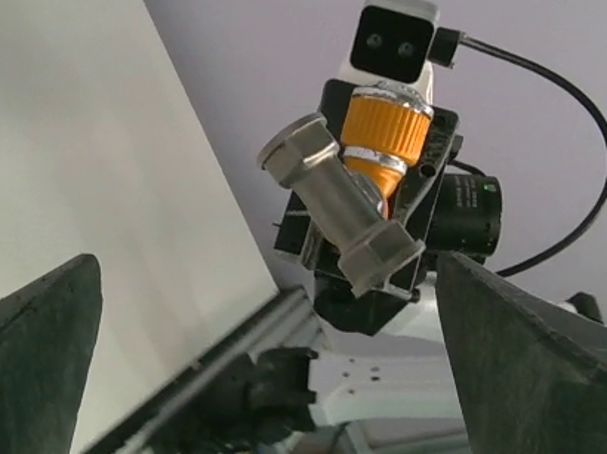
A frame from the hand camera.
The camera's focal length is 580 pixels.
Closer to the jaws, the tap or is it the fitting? Looks like the fitting.
